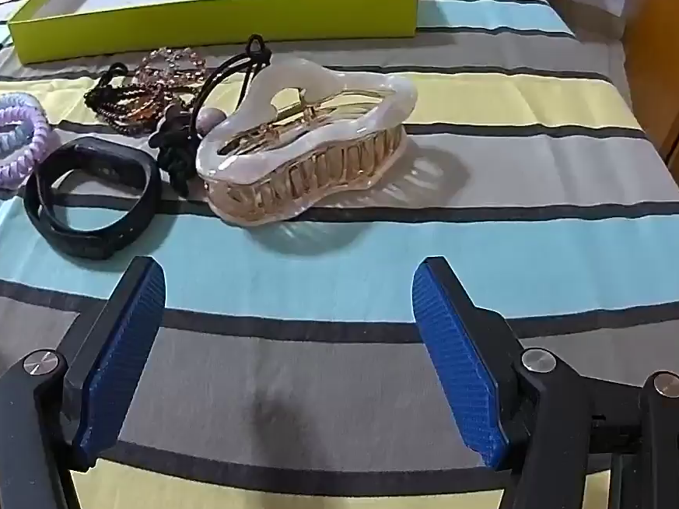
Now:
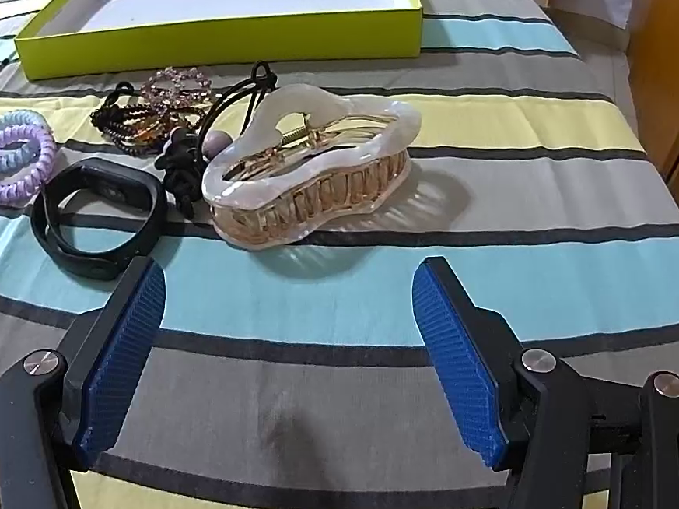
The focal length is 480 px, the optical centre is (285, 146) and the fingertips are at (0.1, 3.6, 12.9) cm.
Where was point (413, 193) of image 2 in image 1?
[409, 169]
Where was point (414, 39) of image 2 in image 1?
[409, 18]
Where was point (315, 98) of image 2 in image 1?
[310, 73]
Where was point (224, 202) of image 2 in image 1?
[219, 177]
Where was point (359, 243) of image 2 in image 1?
[356, 219]
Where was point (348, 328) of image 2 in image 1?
[347, 303]
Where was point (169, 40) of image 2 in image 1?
[163, 20]
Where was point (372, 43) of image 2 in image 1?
[367, 22]
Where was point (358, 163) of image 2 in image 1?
[355, 136]
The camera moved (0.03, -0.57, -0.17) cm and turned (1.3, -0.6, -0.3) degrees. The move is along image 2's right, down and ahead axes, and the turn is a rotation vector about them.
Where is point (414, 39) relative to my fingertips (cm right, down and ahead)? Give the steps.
Match in image 1: (409, 18)
Lens distortion: small
Without the rotation = (409, 18) rotated by (-1.3, 0.6, 0.3) degrees = (414, 30)
Shift in y = 30 - 39 = -9 px, too small to triangulate
Depth by eye ≈ 28.2 cm
Right of the camera ≈ 7.9 cm
Down from the camera ≈ -6.6 cm
From the fingertips = (right, down, depth) - fingertips = (7.9, -6.6, 28.2) - (0.1, 3.6, 12.9) = (7.8, -10.2, 15.3) cm
Is that point where the fingertips would close? no
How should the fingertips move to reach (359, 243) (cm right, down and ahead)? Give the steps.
Match in image 1: (356, 219)
Lens distortion: too large to triangulate
Depth by eye ≈ 18.5 cm
Right of the camera ≈ 2.9 cm
Down from the camera ≈ 3.9 cm
From the fingertips = (right, down, depth) - fingertips = (2.9, 3.9, 18.5) - (0.1, 3.6, 12.9) = (2.8, 0.3, 5.6) cm
Is that point where the fingertips would close? no
